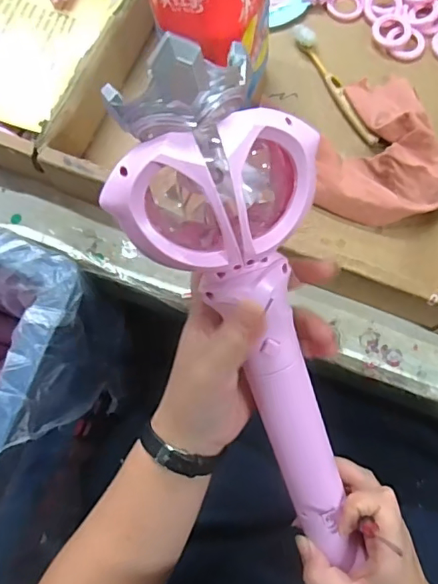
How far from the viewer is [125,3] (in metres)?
0.472

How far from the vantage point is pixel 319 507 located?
0.329m

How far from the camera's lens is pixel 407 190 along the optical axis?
433 mm

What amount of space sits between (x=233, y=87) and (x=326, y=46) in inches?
11.73

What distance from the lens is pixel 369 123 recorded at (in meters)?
0.451

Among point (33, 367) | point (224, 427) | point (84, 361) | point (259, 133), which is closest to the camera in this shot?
point (259, 133)

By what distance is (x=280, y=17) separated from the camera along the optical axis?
0.514 metres

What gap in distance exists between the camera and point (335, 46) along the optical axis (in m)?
0.498

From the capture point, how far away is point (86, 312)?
0.454 m

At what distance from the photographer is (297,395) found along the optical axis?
304 mm

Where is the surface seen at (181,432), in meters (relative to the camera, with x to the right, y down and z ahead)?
(-0.022, 0.085, 0.308)

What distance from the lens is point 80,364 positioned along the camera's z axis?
45.4cm

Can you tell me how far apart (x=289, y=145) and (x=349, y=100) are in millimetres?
258

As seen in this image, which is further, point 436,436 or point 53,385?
point 436,436

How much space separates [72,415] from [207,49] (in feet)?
1.042

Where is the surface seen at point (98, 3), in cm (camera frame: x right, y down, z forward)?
(-10.7, -26.0, 49.2)

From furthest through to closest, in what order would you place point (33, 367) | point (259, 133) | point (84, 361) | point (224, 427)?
point (84, 361) → point (33, 367) → point (224, 427) → point (259, 133)

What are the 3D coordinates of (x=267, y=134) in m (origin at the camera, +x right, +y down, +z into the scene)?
(0.023, -0.072, 0.240)

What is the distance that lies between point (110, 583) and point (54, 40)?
0.444 m

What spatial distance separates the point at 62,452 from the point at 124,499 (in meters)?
0.234

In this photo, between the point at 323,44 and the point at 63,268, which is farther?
the point at 323,44

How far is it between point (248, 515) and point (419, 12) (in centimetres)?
50.0

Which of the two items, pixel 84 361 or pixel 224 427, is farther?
pixel 84 361
